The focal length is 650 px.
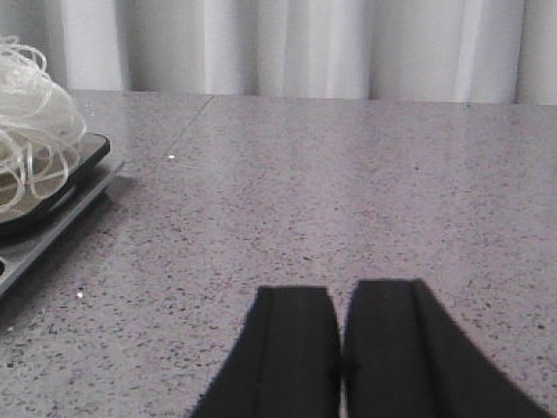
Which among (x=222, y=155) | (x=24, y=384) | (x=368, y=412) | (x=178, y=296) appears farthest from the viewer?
(x=222, y=155)

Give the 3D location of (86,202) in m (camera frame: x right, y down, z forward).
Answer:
(-0.114, -0.005, 0.402)

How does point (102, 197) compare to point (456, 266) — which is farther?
point (102, 197)

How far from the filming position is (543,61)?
68.9 cm

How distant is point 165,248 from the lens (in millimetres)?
385

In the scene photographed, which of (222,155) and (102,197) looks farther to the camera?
(222,155)

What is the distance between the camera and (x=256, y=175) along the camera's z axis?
0.495 metres

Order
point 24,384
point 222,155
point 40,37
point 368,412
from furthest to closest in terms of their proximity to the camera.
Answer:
point 40,37
point 222,155
point 24,384
point 368,412

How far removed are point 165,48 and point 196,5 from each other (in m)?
0.065

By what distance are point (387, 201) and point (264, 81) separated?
0.341 m

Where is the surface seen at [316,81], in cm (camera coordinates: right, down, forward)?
(4.2, -14.4, 72.9)

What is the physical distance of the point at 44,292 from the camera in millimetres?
344

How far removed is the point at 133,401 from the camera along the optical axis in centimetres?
26.9

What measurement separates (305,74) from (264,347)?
66.6cm

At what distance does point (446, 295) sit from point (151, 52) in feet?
1.714

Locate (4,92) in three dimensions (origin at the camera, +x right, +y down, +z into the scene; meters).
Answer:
(-0.149, -0.064, 0.368)

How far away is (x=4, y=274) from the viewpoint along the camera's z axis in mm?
323

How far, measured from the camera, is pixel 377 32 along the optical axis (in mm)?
707

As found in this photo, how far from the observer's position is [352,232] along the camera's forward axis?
0.403 metres

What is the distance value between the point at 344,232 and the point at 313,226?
0.068ft

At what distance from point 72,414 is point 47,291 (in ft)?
0.322

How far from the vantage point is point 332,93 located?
2.370 ft

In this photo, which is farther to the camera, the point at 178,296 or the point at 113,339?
the point at 178,296
